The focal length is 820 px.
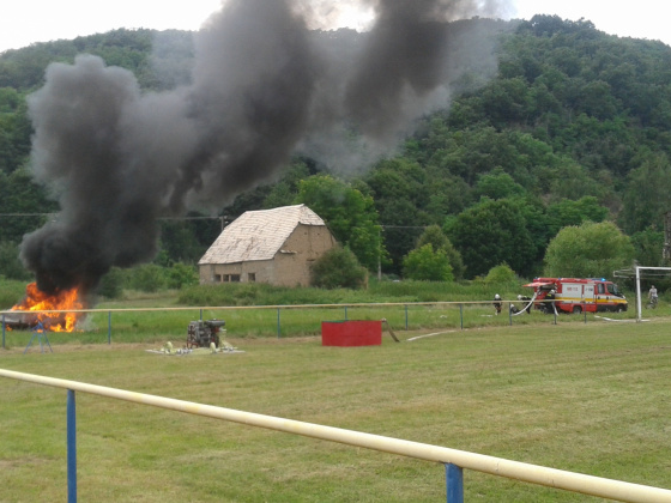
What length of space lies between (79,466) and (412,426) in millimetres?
6211

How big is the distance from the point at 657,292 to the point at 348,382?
44.9m

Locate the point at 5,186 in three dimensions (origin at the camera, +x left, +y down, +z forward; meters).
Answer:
(32.16, -6.36, 78.88)

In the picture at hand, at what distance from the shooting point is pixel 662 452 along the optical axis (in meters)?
9.08

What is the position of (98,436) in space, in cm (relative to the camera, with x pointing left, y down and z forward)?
(160, 125, 549)

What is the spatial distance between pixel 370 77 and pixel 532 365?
49.2 ft

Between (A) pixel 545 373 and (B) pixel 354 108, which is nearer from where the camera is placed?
(A) pixel 545 373

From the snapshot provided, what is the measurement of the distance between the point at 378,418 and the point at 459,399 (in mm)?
2313

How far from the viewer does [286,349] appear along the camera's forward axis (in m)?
24.5

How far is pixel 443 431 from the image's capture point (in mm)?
10111

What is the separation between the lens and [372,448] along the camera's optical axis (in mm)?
3142

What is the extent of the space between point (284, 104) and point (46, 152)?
976 centimetres

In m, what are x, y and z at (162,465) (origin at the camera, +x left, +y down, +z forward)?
(1.28, 1.59, 6.03)

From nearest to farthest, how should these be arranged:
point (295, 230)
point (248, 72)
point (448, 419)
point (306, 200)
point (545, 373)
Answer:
point (448, 419) → point (545, 373) → point (248, 72) → point (295, 230) → point (306, 200)

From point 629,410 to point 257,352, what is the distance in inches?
518

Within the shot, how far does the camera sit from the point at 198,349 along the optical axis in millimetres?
23353

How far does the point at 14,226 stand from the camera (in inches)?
2973

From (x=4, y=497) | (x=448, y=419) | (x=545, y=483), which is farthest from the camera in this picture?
(x=448, y=419)

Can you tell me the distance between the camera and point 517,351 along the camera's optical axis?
887 inches

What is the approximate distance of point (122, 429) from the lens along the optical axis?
570 cm

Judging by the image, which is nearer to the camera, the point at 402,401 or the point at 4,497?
the point at 4,497

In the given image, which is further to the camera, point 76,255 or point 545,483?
point 76,255

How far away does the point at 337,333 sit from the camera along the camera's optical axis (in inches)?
997
